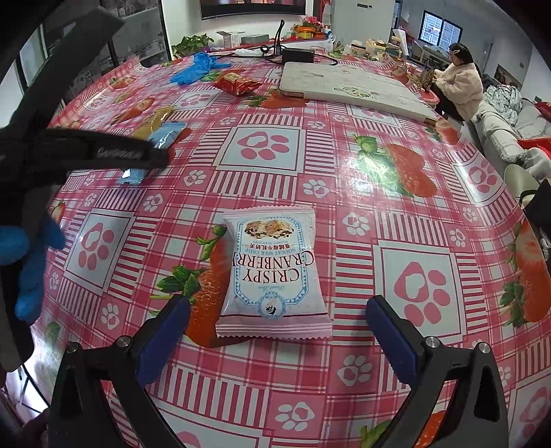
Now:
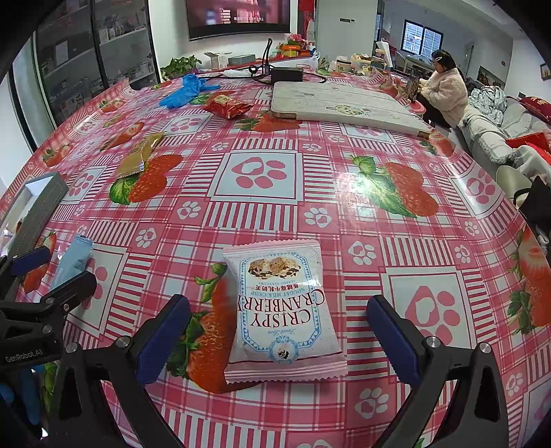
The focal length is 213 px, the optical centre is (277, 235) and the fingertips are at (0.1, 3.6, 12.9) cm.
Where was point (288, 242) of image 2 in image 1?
[285, 208]
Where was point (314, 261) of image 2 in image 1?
[308, 226]
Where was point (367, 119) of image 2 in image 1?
[374, 102]
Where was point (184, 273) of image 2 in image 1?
[186, 234]
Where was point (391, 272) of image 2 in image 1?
[383, 245]
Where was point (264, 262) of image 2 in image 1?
[260, 223]
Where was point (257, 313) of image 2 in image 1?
[249, 269]
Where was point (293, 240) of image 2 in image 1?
[289, 206]
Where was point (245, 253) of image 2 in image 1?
[244, 215]
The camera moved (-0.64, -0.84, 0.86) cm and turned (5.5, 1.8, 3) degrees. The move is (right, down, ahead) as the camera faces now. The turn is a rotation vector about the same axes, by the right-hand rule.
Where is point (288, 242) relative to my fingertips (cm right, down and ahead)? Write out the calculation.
Same point in image 1: (285, 208)
Lens distortion: small
Without the rotation = (285, 208) rotated by (-5.5, -1.8, -3) degrees = (277, 228)
Parallax in y = 228 - 242 = -14 px
Pixels from centre = 228 - 235 = -7 px
Depth = (focal length × move down - pixels from centre × move ahead) / parallax = (213 × (-0.84) - (-7) × 0.86) / (-14) = (-178.92 - (-6.02)) / (-14) = -172.9 / (-14) = 12.3 cm
Right of the camera = (x - centre x) × depth / focal length = (288 - 277) × 12.3 / 213 = 0.6 cm
Down from the camera = (y - centre y) × depth / focal length = (242 - 235) × 12.3 / 213 = 0.4 cm
From the fingertips = (right, down, depth) - fingertips = (0.6, 0.4, 12.3) - (0.1, 3.6, 12.9) = (0.5, -3.2, -0.6) cm
Between the fingers? no
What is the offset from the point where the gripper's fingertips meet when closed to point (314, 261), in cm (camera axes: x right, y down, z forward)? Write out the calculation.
Same point in image 1: (308, 226)
Lens distortion: small
Without the rotation = (308, 226) rotated by (-5.5, -1.8, -3) degrees = (301, 245)
Parallax in y = 245 - 261 = -16 px
Pixels from centre = 245 - 235 = 10 px
Depth = (focal length × move down - pixels from centre × move ahead) / parallax = (213 × (-0.84) - 10 × 0.86) / (-16) = (-178.92 - 8.6) / (-16) = -187.52 / (-16) = 11.7 cm
Right of the camera = (x - centre x) × depth / focal length = (314 - 277) × 11.7 / 213 = 2.0 cm
Down from the camera = (y - centre y) × depth / focal length = (261 - 235) × 11.7 / 213 = 1.4 cm
From the fingertips = (right, down, depth) - fingertips = (2.0, 1.4, 11.7) - (0.1, 3.6, 12.9) = (1.9, -2.2, -1.2) cm
Between the fingers? no
